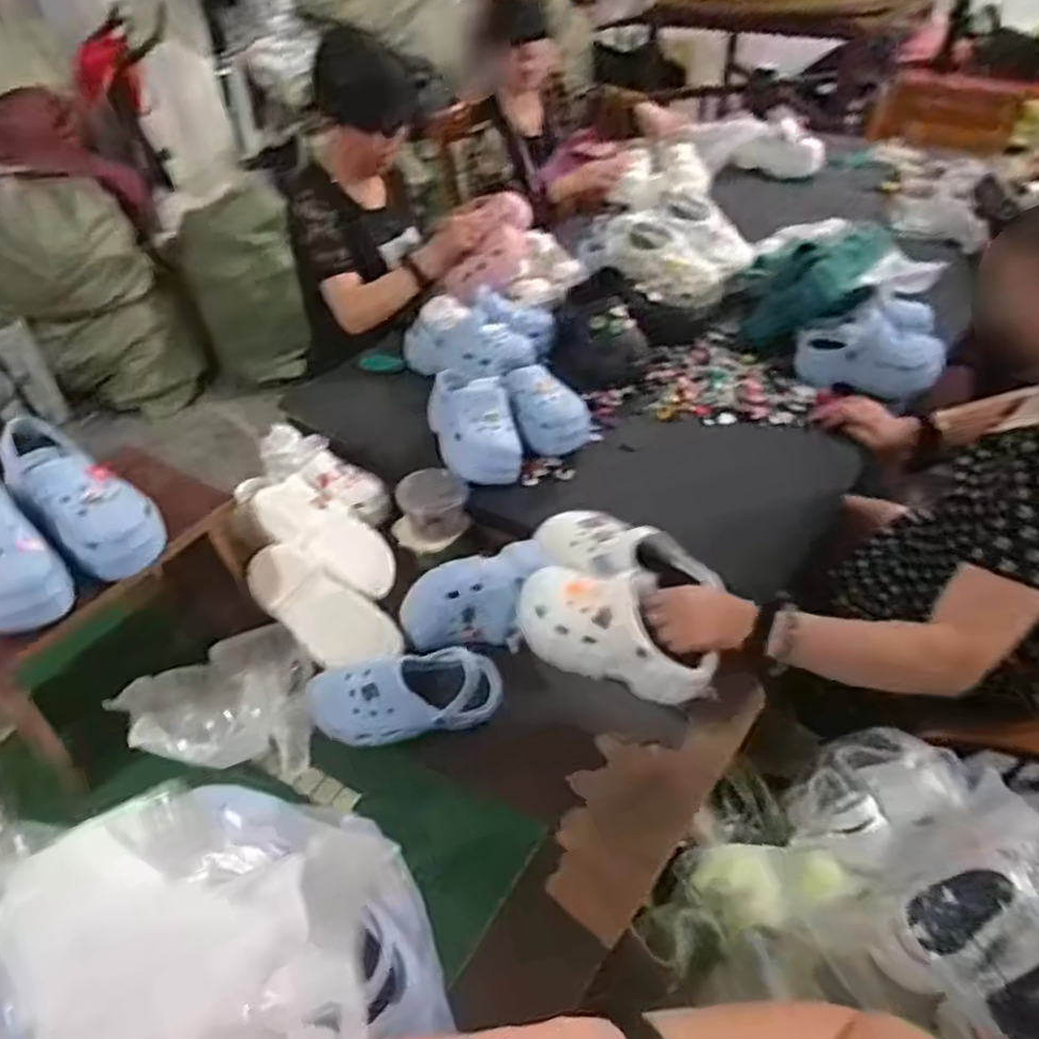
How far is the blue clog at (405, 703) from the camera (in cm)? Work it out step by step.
Edges: (311, 717), (502, 680)
Physical span ~ 26.5 cm
Apparent span = sqrt((502 - 311)**2 + (717 - 680)**2) = 195 px
Focal length ~ 740 px
Distance = focal length * physical span / apparent span = 740 * 26.5 / 195 = 100.6 cm
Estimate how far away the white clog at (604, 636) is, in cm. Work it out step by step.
Edges: (520, 595), (718, 666)
Physical span ~ 26.3 cm
Apparent span = sqrt((718 - 520)**2 + (666 - 595)**2) = 210 px
Distance = focal length * physical span / apparent span = 740 * 26.3 / 210 = 92.7 cm
